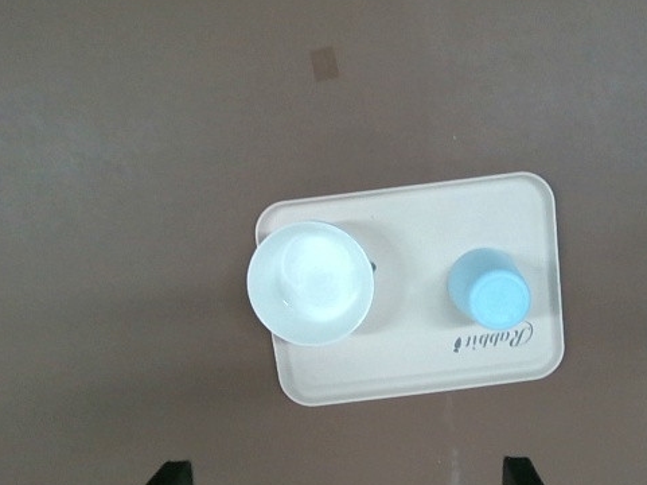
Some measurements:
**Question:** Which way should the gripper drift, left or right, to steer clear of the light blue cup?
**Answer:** Left.

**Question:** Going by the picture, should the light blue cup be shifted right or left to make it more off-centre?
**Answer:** Right.

